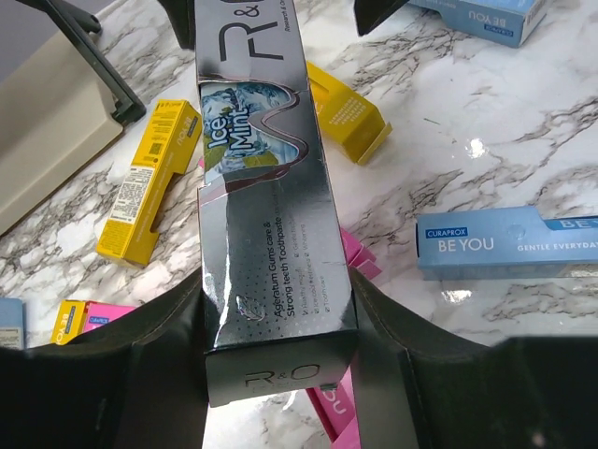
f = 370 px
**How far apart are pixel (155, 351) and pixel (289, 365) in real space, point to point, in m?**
approximately 0.049 m

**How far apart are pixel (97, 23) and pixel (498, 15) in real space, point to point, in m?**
approximately 0.527 m

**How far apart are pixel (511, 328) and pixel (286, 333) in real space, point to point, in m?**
approximately 0.170 m

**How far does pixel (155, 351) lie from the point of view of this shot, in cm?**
approximately 7.9 cm

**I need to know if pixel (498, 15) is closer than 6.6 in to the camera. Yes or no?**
no

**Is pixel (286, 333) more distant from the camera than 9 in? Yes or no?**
no

